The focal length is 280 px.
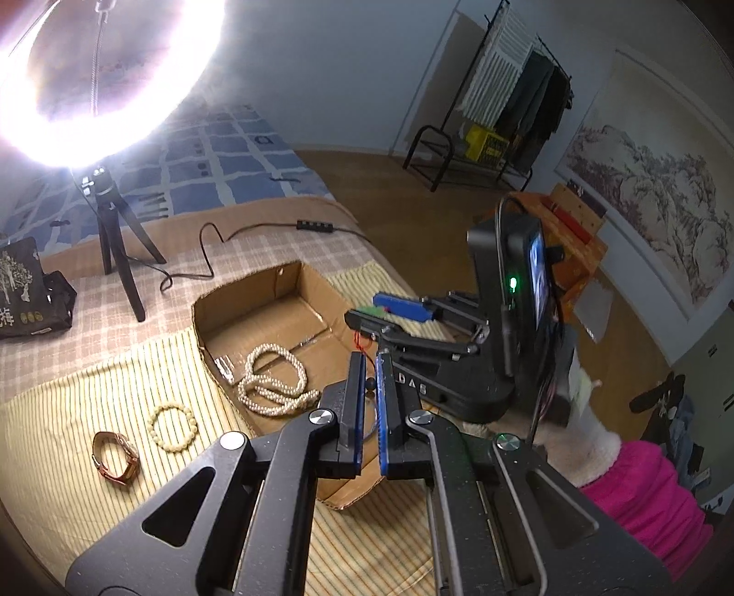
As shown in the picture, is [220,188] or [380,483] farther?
[220,188]

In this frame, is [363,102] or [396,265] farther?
[363,102]

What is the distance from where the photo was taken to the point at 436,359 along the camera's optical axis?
0.518 ft

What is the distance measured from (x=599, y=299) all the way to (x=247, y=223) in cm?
230.8

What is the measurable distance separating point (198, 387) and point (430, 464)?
29.3cm

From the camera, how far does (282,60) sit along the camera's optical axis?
42.40 inches

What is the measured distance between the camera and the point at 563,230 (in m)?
1.326

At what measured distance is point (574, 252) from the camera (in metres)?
1.171

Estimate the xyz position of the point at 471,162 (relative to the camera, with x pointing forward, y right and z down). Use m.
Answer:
(1.828, 0.759, -0.929)

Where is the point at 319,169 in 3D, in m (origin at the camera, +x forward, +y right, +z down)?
(1.485, -0.272, -0.678)

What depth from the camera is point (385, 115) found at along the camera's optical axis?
67.14 inches

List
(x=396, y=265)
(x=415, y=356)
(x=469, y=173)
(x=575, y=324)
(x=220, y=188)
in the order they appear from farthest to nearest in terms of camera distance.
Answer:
(x=469, y=173), (x=575, y=324), (x=396, y=265), (x=220, y=188), (x=415, y=356)

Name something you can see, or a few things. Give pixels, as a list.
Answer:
- watch (116, 457)
- striped cloth (69, 459)

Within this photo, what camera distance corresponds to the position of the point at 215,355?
29.3cm

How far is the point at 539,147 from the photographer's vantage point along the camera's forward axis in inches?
74.01

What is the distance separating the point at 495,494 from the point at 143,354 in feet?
1.184

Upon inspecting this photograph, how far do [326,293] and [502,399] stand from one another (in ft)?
0.878

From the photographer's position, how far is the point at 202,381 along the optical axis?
0.270 m
